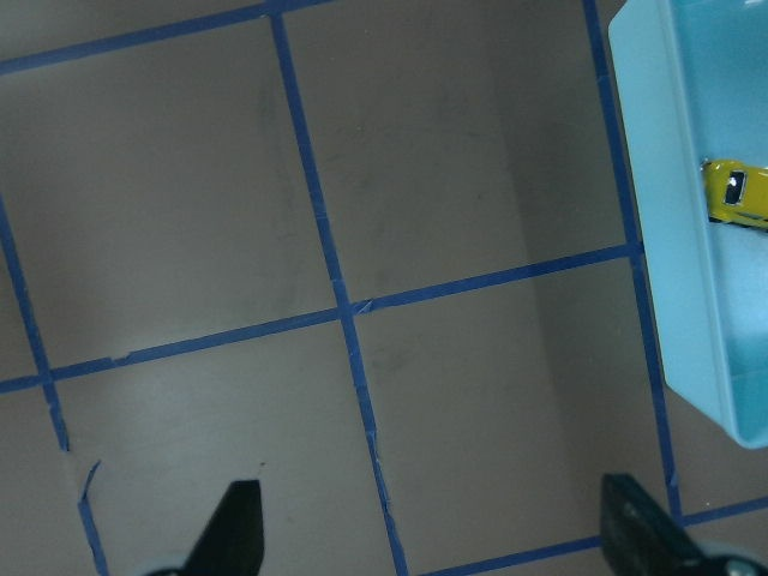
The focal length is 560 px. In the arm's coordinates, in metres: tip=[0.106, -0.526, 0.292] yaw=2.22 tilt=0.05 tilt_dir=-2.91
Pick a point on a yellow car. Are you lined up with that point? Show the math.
Yellow car: at (735, 185)
Spot straight below the gripper: (395, 335)
Offset right in the image ≈ 0.257 m
Offset up in the image ≈ 0.112 m
Image right, in the arm's axes = (cos(yaw), sin(yaw)) = (cos(2.22), sin(2.22)) = (-0.605, 0.797)
Image up, in the arm's axes = (-sin(yaw), cos(yaw)) = (-0.797, -0.605)
Move = offset right · image right + offset up · image up = 0.257 · (-0.605, 0.797) + 0.112 · (-0.797, -0.605) = (-0.245, 0.137) m
New position = tip + move = (0.106, -0.526) + (-0.245, 0.137) = (-0.139, -0.389) m
Length of the move = √((-0.245)² + 0.137²) = 0.281 m
Lined up (within 0.02 m)? 0.281 ≥ 0.02, so no
